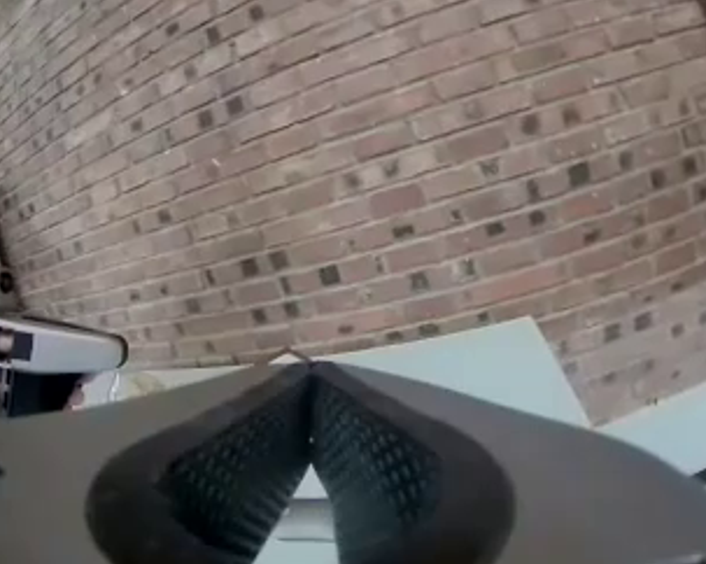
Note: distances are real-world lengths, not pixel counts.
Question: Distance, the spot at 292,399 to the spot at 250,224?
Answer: 70.1 cm

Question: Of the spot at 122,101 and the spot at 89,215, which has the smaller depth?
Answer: the spot at 122,101

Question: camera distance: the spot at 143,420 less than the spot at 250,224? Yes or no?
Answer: yes

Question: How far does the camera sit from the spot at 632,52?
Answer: 50.0 cm

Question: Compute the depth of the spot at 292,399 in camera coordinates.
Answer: 10.2 cm

